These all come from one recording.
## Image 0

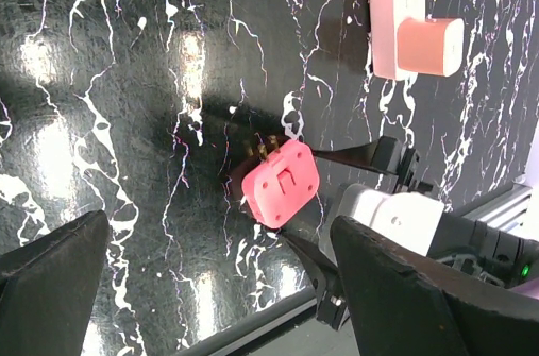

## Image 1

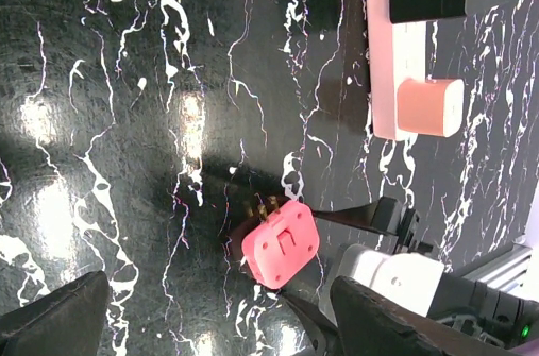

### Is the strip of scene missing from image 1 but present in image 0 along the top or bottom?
Bottom

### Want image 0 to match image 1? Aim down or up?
Up

